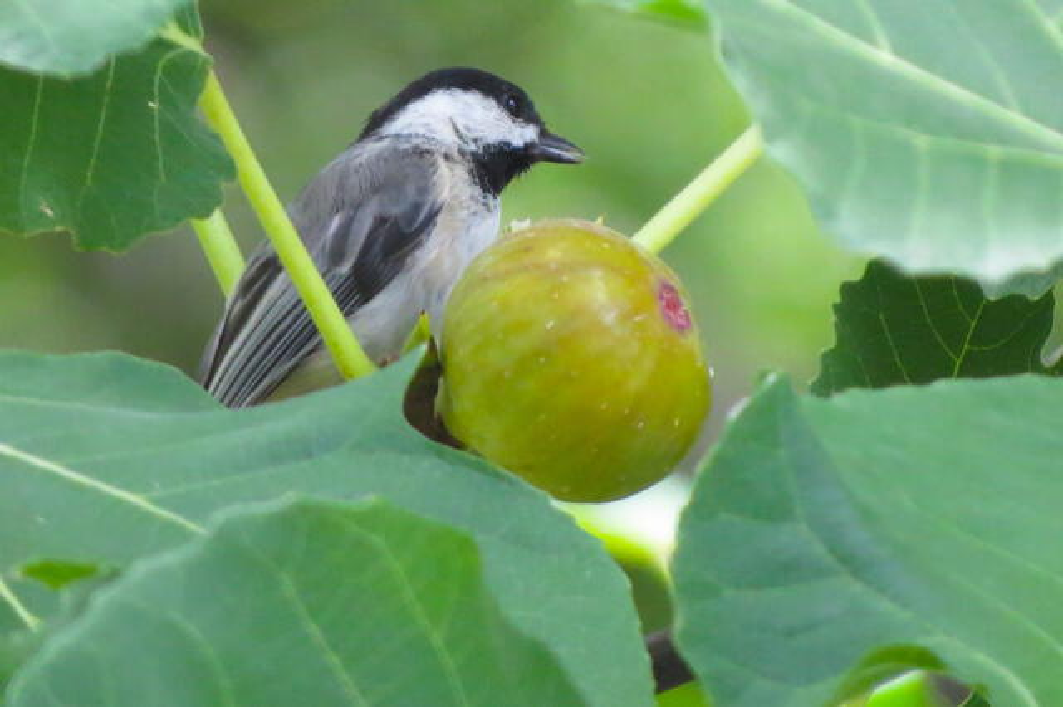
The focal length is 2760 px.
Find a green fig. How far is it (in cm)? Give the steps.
Pixel: (573, 360)
Edges: (490, 248), (656, 480)
Size in pixels = sqrt((656 - 490)^2 + (480 - 248)^2) = 285 px
Physical size ≈ 4.6 cm
Depth = focal length * physical size / size in pixels = 2760 * 4.6 / 285 = 44.5 cm
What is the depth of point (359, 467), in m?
0.414
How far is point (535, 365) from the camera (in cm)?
44.2
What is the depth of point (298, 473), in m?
0.414
